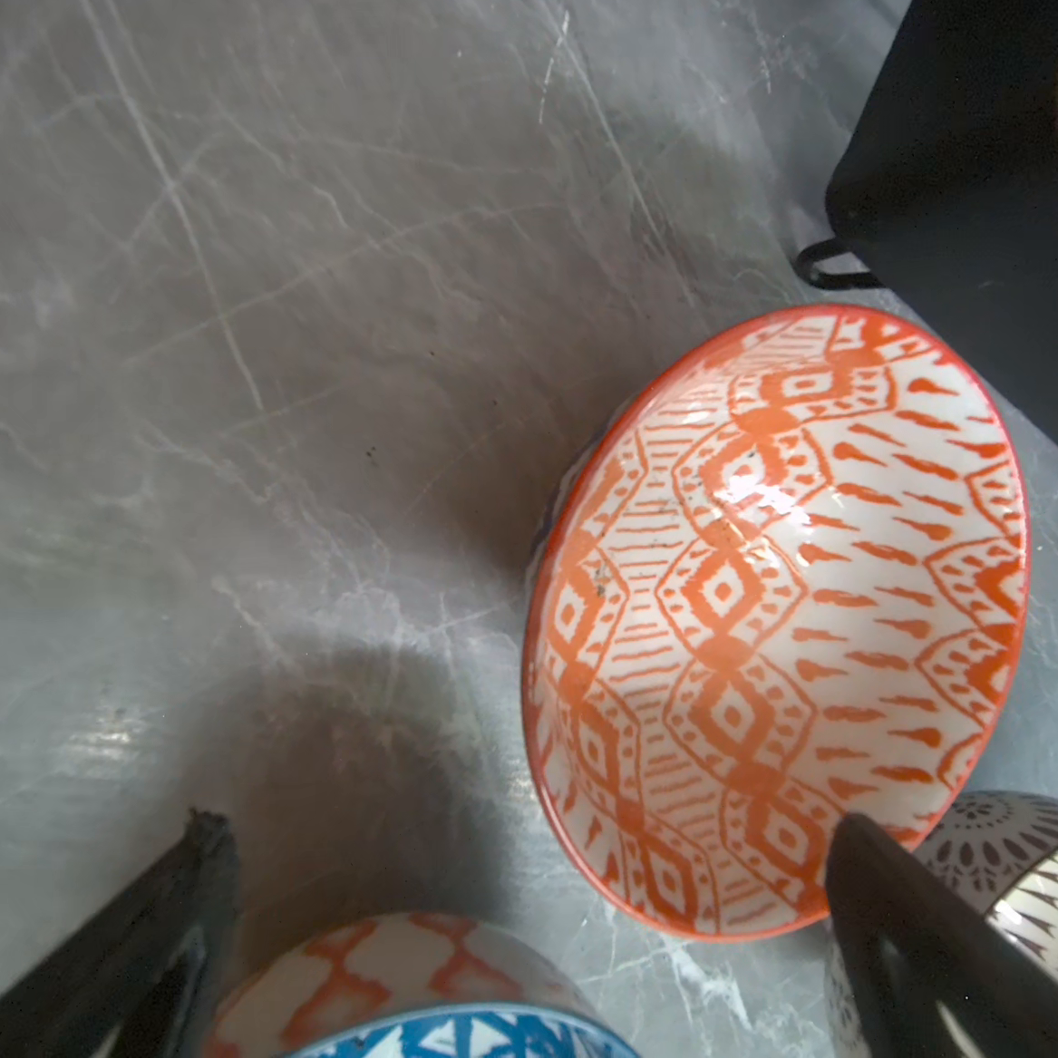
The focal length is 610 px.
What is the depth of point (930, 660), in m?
0.148
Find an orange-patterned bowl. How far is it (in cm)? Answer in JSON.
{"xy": [773, 636], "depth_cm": 16.5}
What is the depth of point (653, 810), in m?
0.137
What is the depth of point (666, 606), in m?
0.161
